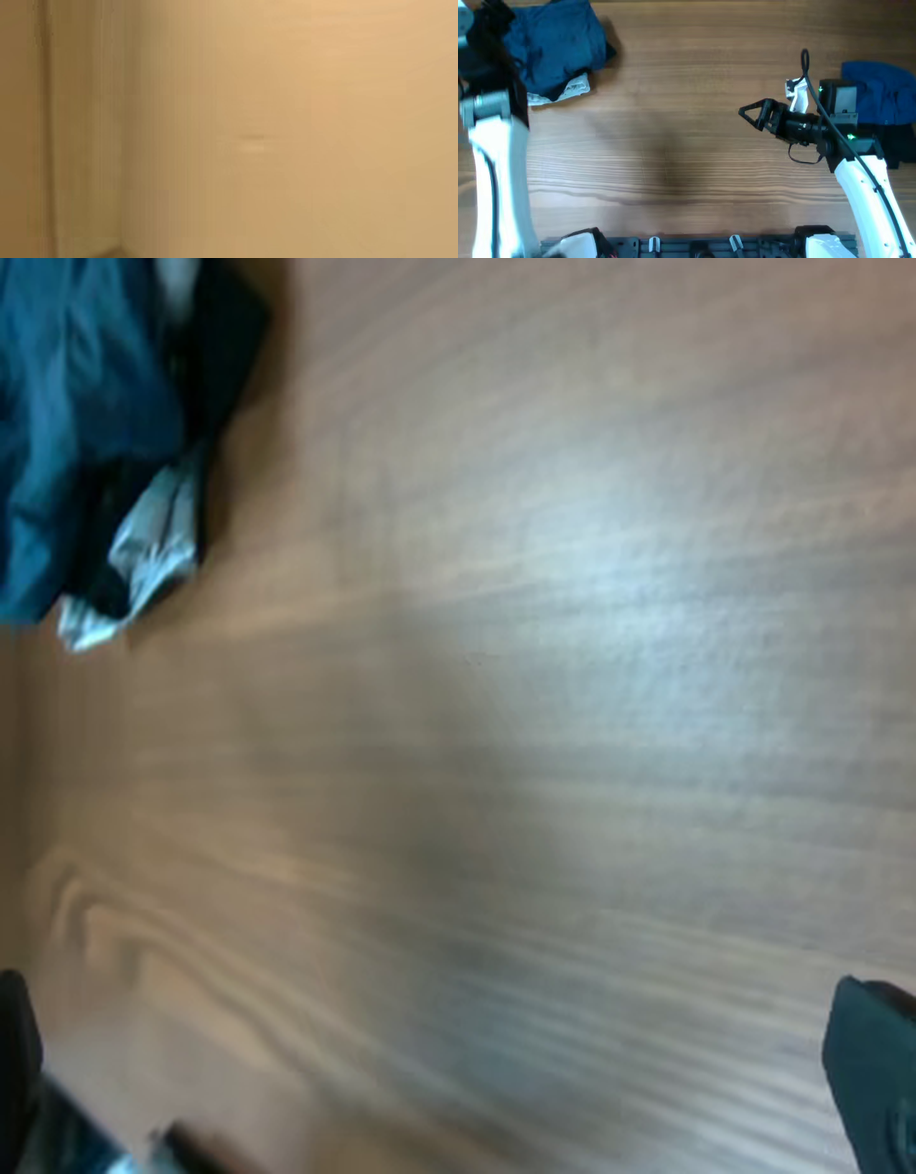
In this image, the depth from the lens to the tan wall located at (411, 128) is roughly 38.1 centimetres.
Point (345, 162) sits 42.5 centimetres from the camera.
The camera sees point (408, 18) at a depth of 35.8 centimetres.
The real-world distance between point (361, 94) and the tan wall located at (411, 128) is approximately 4.8 centimetres.
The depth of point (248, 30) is 44.3 centimetres.
